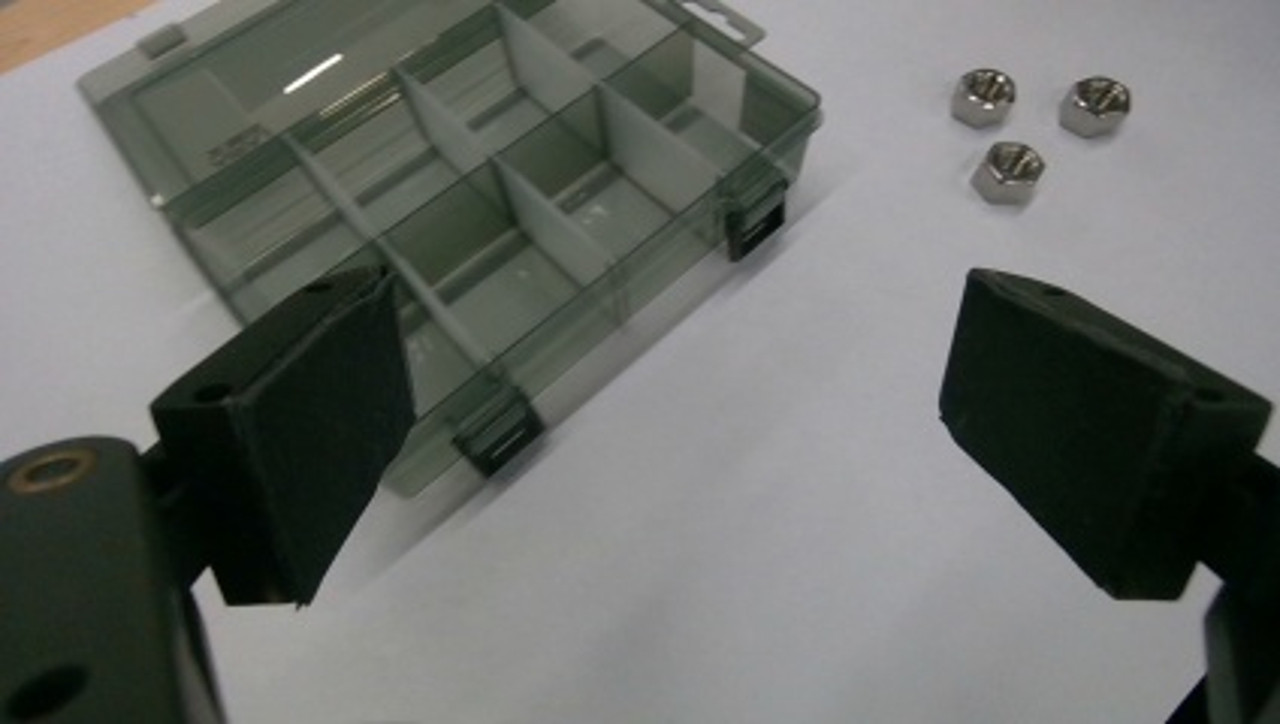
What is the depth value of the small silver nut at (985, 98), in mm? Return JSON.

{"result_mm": 265}

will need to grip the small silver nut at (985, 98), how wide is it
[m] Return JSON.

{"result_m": 0.023}

